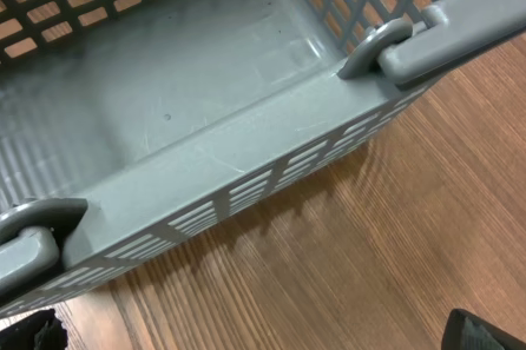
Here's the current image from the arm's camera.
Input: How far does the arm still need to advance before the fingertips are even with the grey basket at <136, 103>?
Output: Around 0.302m.
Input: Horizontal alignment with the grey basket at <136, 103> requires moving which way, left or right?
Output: Left.
